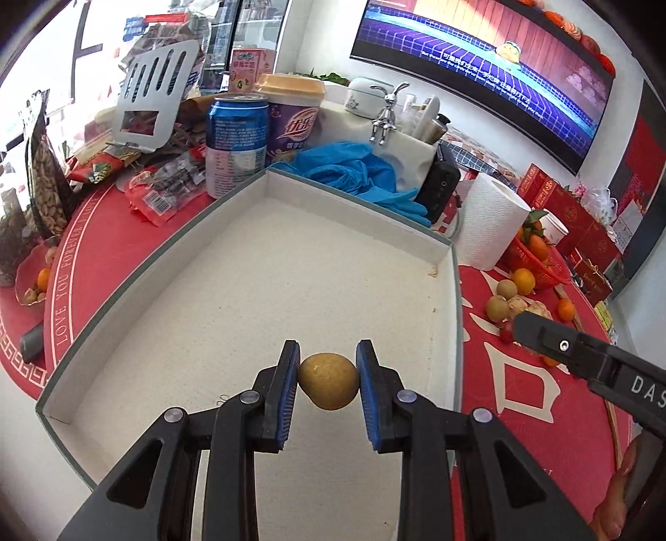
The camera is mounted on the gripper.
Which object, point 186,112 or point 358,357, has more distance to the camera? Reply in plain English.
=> In terms of distance to the camera, between point 186,112 and point 358,357 the larger belongs to point 186,112.
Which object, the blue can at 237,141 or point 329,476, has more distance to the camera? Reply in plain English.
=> In terms of distance to the camera, between the blue can at 237,141 and point 329,476 the larger belongs to the blue can at 237,141.
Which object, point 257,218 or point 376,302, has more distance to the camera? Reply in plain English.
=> In terms of distance to the camera, between point 257,218 and point 376,302 the larger belongs to point 257,218.
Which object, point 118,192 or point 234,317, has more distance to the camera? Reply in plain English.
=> In terms of distance to the camera, between point 118,192 and point 234,317 the larger belongs to point 118,192.
